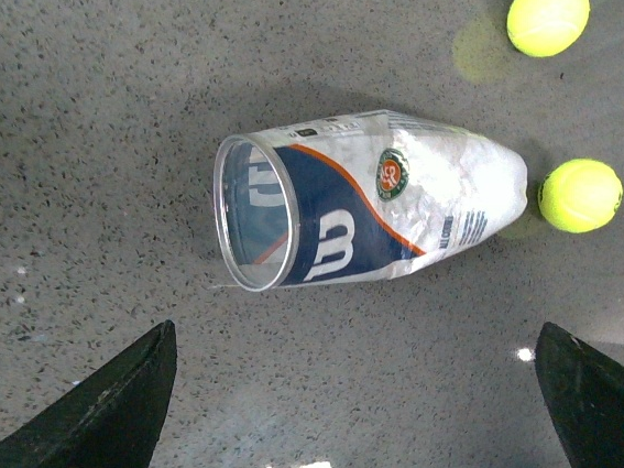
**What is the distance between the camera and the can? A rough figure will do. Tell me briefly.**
Roughly 21 centimetres from the viewpoint.

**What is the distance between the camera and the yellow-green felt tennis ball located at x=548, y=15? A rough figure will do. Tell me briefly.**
Roughly 37 centimetres from the viewpoint.

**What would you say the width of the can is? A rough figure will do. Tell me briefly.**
Probably around 8 centimetres.

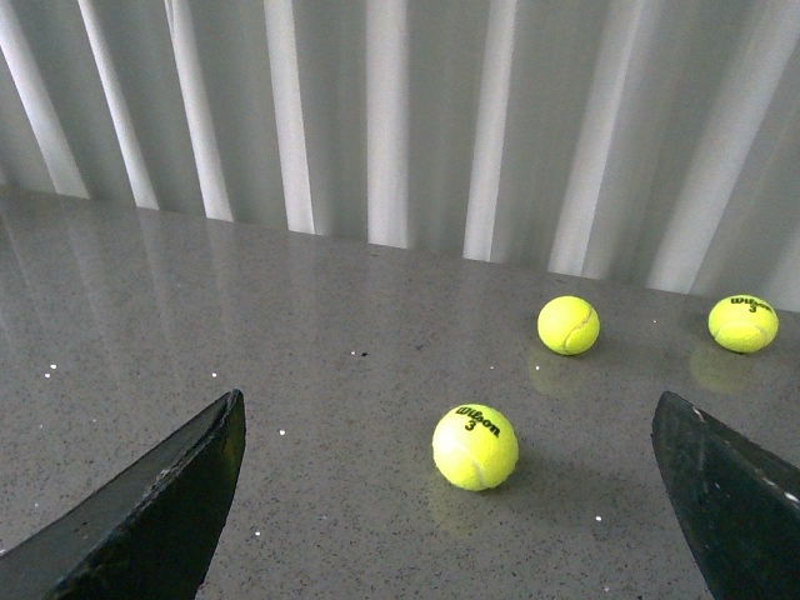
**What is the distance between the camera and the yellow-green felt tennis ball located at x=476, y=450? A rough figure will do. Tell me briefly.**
Roughly 38 centimetres from the viewpoint.

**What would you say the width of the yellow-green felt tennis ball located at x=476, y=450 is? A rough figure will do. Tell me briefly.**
Probably around 7 centimetres.

